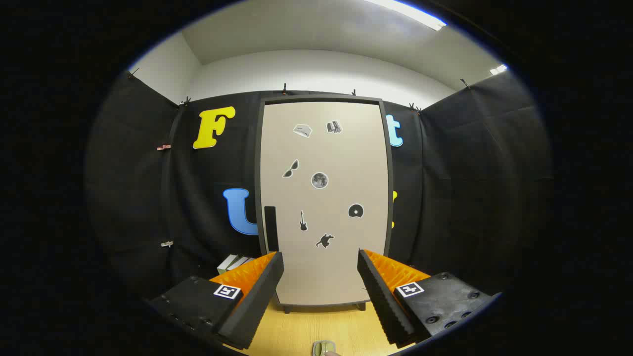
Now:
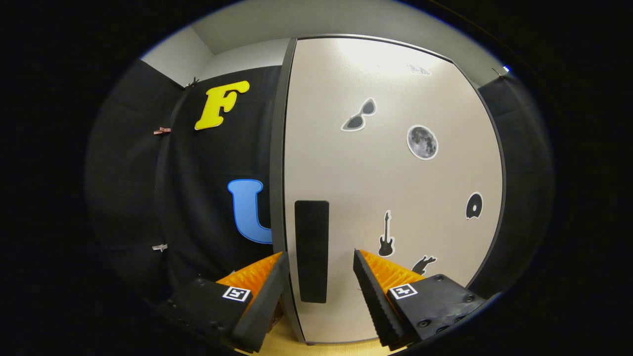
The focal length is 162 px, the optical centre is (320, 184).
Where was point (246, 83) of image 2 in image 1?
[232, 109]
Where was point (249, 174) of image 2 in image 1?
[239, 184]
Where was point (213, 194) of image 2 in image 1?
[211, 199]
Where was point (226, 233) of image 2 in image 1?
[222, 229]
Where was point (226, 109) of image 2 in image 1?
[218, 132]
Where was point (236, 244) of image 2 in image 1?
[230, 237]
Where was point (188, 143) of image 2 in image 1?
[188, 158]
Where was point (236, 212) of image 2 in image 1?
[230, 213]
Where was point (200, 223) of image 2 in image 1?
[201, 222]
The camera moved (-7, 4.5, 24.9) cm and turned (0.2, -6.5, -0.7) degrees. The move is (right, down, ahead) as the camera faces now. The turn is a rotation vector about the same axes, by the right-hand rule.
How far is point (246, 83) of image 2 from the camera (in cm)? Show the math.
Match in image 1: (232, 109)
Lens distortion: too large to triangulate
Estimated depth ~ 58.9 cm
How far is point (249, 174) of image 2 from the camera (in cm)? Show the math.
Match in image 1: (239, 184)
Lens distortion: too large to triangulate
Estimated depth ~ 57.5 cm
